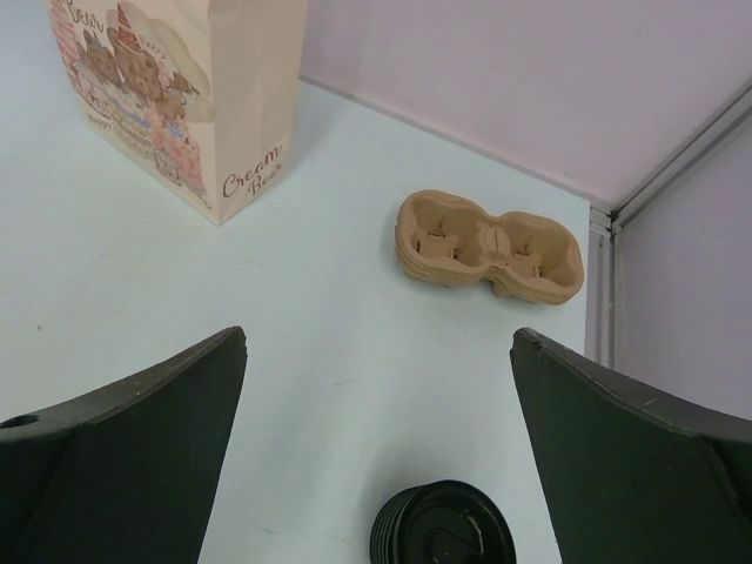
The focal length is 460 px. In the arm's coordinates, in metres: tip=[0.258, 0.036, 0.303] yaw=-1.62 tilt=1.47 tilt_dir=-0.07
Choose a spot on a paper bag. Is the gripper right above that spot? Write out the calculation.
Paper bag: at (186, 82)
Going straight down, the gripper lands at: (297, 489)
Error right in the image ~ -0.132 m
Error up in the image ~ 0.267 m
Image right, in the arm's axes = (cos(yaw), sin(yaw)) = (cos(-1.62), sin(-1.62)) = (-0.049, -0.999)
Image up, in the arm's axes = (-sin(yaw), cos(yaw)) = (0.999, -0.049)
Move = error right * image right + error up * image up = -0.132 * (-0.049, -0.999) + 0.267 * (0.999, -0.049) = (0.273, 0.119) m
Goal = tip + move = (0.258, 0.036) + (0.273, 0.119) = (0.531, 0.155) m
Distance to move = sqrt(0.273**2 + 0.119**2) = 0.298 m
Lined up (within 0.02 m)? 0.298 >= 0.02, so no
